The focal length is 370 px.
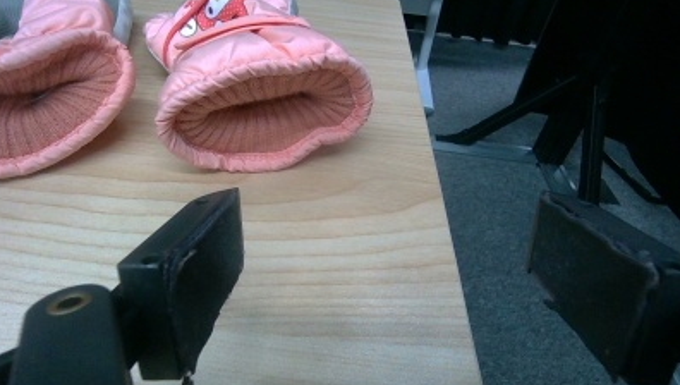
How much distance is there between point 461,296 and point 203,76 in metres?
0.133

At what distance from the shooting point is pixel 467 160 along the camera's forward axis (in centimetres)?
122.6

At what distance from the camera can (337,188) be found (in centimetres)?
18.4

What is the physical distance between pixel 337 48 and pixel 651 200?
1.340 m

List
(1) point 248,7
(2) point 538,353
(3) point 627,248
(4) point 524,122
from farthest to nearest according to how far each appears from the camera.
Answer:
1. (4) point 524,122
2. (2) point 538,353
3. (1) point 248,7
4. (3) point 627,248

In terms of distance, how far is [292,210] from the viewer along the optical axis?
17.0cm

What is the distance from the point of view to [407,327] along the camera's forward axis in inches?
5.23

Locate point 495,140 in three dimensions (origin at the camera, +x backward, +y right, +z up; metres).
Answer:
(-1.297, 0.546, 0.184)

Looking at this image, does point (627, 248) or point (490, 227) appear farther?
point (490, 227)

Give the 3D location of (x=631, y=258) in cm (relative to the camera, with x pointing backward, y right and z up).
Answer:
(-6.6, 5.2, -1.2)

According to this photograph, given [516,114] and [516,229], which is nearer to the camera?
[516,229]

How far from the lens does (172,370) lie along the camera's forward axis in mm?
69

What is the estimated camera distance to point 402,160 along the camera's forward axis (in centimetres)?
20.4

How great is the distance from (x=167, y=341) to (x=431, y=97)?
58.69 inches

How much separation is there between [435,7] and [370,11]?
122.3 centimetres

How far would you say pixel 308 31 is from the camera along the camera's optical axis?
0.169 m

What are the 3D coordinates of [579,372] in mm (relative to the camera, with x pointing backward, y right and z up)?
(-735, 484, -363)

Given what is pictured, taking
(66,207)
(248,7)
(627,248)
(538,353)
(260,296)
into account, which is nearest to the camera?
(627,248)

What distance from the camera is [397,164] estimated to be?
201 mm

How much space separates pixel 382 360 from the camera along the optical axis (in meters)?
0.124

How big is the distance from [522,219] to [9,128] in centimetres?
110.8

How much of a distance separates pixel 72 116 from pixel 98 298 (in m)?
0.147

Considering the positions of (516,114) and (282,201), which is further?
(516,114)
